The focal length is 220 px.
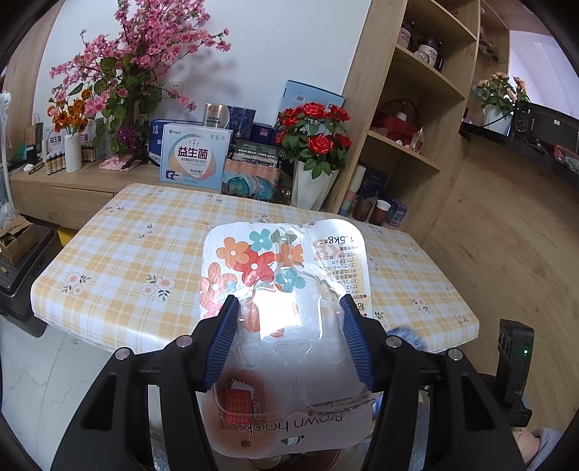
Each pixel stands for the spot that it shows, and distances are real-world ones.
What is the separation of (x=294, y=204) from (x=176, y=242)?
20.73 inches

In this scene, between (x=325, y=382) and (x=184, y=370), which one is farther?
(x=325, y=382)

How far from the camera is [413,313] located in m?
0.484

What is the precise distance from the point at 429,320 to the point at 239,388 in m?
0.561

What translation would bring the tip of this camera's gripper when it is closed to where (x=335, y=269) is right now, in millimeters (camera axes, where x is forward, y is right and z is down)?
(15, 32, -16)

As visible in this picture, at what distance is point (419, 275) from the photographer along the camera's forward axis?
0.656m

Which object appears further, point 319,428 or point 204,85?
point 204,85

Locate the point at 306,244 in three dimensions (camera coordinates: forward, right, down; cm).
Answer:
(15.2, 1.2, 0.2)

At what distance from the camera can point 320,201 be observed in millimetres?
860

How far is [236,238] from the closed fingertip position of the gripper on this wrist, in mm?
53

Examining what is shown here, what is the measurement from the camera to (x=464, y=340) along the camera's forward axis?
46.3 centimetres

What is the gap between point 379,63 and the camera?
56.3 centimetres

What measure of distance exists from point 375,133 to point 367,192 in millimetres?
462

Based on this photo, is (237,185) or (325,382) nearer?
(325,382)

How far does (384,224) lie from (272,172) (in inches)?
24.05

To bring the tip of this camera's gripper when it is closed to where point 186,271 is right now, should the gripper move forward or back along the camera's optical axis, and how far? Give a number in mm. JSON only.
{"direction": "forward", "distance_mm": 283}

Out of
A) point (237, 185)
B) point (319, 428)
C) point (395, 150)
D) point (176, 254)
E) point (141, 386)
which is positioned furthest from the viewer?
point (395, 150)

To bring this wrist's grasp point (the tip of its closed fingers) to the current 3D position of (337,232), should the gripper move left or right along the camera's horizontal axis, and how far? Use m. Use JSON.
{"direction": "right", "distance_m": 0.037}

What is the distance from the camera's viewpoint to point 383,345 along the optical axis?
7.3cm

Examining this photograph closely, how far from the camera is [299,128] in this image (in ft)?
2.250

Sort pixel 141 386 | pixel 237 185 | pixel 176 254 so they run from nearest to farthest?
pixel 141 386 < pixel 176 254 < pixel 237 185

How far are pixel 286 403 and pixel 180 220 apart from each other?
1.838 feet

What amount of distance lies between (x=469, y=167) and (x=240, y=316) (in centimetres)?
110.5

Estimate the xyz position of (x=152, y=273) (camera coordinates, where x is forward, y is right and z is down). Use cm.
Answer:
(37.6, -26.7, 6.4)

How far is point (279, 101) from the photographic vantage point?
2.997 ft

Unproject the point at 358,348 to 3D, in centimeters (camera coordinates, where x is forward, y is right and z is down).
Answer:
(8.3, 3.0, 4.5)

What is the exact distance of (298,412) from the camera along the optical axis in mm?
96
